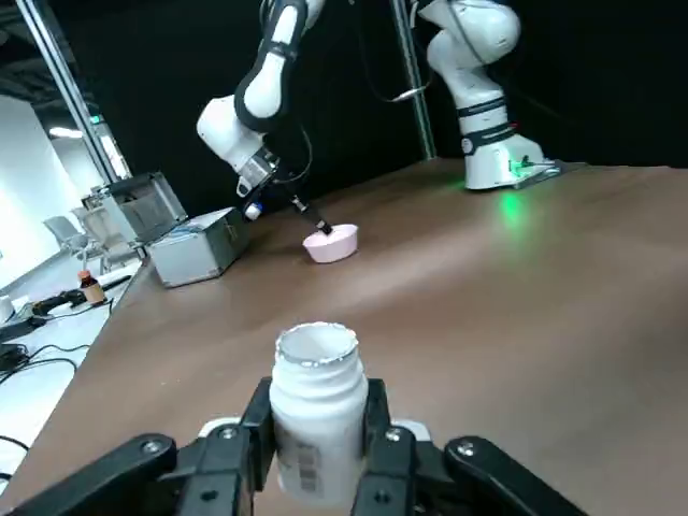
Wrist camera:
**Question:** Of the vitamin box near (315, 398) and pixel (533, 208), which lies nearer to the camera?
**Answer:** the vitamin box near (315, 398)

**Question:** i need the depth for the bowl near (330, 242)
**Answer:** around 87.1cm

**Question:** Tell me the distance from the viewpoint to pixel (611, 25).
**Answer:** around 81.2cm

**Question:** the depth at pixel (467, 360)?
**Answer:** around 45.8cm

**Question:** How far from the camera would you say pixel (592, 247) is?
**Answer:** around 61.2cm

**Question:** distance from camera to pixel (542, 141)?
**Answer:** around 108.6cm

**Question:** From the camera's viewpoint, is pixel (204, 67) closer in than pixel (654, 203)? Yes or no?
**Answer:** no

